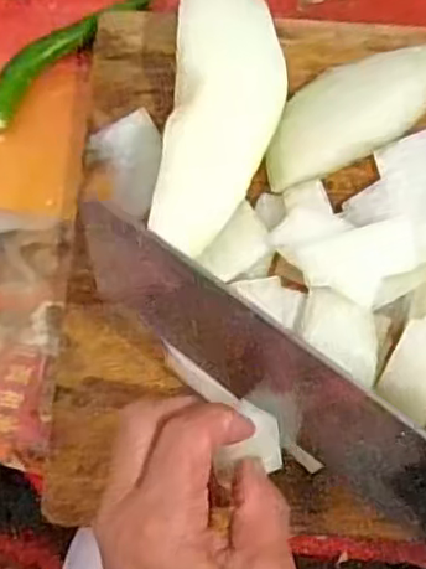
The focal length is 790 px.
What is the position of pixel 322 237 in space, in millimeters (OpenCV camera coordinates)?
(58, -24, 419)

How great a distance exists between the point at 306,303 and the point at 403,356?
0.196ft

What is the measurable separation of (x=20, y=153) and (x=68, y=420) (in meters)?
0.170

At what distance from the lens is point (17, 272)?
46.4cm

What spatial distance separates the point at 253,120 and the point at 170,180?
5.6 cm

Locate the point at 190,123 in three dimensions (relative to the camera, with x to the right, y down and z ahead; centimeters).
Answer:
(-1.0, -8.0, 41.7)

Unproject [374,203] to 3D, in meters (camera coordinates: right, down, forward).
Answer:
(0.087, -0.043, 0.428)

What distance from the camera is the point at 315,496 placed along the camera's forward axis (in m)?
0.392

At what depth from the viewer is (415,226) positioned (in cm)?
41.5

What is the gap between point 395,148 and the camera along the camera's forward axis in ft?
1.475

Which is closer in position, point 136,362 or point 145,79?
point 136,362

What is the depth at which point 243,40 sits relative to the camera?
1.422 feet

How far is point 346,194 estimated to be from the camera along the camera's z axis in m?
0.443

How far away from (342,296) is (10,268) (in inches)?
7.46

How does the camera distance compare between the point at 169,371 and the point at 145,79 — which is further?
the point at 145,79

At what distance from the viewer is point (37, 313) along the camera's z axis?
453mm

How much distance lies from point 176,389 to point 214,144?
12.7 centimetres

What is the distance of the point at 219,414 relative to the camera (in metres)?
0.316

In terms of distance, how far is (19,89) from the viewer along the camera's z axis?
0.498 m

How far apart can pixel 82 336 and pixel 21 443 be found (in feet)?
0.223
